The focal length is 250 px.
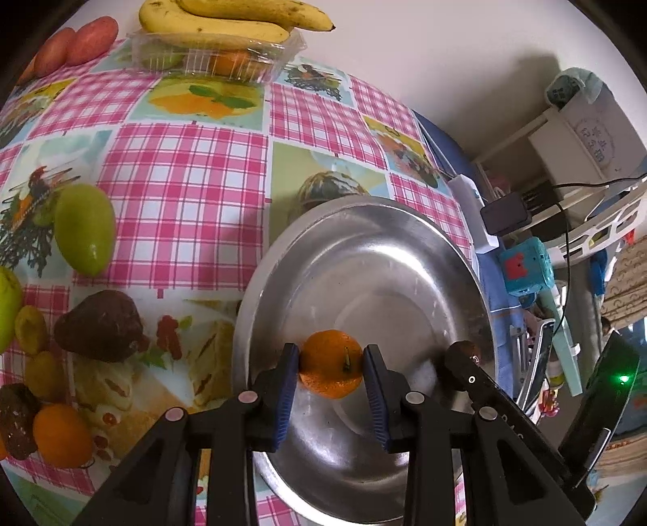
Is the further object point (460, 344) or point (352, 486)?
point (460, 344)

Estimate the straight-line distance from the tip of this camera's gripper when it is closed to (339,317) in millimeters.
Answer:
35

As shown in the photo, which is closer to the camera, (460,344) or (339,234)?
(339,234)

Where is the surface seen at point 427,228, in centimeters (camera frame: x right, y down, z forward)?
(8.4, -4.8, 19.3)

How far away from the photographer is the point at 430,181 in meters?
0.270

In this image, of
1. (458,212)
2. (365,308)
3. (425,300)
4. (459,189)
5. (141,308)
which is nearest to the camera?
(141,308)

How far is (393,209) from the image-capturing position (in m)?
0.174

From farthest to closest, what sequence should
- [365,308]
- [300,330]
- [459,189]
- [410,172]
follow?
[459,189] > [410,172] > [365,308] > [300,330]

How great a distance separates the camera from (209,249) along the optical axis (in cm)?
13.3

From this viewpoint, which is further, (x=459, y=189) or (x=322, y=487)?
(x=459, y=189)

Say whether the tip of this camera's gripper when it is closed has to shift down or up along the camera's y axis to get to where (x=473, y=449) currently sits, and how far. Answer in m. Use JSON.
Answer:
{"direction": "down", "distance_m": 0.017}

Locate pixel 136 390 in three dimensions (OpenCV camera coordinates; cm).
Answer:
(-9.8, 5.4, 9.1)

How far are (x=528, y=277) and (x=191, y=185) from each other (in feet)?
1.422

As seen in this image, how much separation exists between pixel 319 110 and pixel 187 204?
0.596 ft

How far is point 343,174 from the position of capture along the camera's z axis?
0.197 metres

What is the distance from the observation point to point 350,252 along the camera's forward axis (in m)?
0.176

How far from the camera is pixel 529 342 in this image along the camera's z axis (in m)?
0.305

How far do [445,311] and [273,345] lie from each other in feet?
0.555

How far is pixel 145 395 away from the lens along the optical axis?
0.305ft

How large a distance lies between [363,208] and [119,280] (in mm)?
158

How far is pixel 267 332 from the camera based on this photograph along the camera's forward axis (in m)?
0.122

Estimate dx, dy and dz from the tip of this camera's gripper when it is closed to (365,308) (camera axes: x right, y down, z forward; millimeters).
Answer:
(27, -18, 45)

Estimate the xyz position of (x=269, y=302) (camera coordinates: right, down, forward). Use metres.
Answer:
(-0.028, 0.009, 0.120)

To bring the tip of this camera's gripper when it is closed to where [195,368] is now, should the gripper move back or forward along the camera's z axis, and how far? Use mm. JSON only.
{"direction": "back", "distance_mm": 19}

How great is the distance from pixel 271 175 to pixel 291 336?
0.366ft

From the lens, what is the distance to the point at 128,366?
0.093 m
